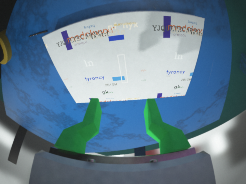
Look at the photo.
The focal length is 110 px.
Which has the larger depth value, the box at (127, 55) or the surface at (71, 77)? the surface at (71, 77)
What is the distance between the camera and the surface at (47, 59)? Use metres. 0.174 metres
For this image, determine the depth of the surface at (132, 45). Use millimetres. 124 millimetres
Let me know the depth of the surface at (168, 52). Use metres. 0.128 metres
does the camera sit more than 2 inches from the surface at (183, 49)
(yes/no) yes
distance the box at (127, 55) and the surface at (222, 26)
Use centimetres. 20.2 centimetres
